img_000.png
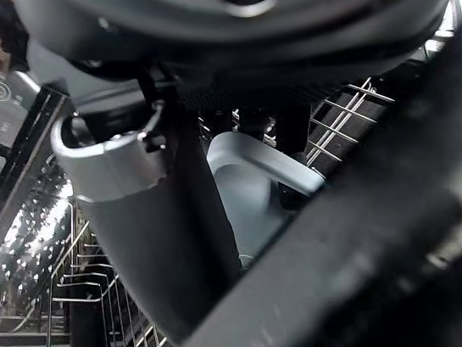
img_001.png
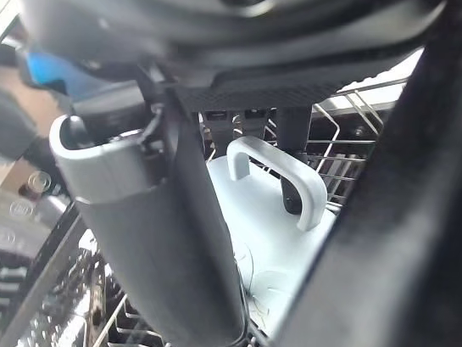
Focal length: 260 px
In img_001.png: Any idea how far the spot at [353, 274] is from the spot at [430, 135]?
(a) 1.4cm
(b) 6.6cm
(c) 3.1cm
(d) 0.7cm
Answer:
(c) 3.1cm
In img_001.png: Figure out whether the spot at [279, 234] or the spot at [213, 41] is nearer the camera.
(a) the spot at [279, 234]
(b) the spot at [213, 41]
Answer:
(b) the spot at [213, 41]
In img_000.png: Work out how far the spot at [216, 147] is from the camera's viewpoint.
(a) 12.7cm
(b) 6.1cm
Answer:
(a) 12.7cm
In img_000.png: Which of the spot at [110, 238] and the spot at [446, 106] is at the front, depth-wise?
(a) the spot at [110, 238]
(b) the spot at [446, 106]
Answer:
(b) the spot at [446, 106]
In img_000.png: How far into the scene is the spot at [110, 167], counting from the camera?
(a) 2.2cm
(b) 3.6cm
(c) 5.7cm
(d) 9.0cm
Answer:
(c) 5.7cm
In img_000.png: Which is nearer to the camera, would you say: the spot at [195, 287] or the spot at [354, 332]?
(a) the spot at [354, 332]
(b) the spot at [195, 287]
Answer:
(a) the spot at [354, 332]
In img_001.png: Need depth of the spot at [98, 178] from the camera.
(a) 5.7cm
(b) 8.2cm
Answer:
(a) 5.7cm
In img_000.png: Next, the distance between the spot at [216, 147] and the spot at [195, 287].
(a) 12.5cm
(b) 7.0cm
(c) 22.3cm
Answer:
(b) 7.0cm
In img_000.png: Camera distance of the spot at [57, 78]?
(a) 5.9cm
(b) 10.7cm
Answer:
(a) 5.9cm
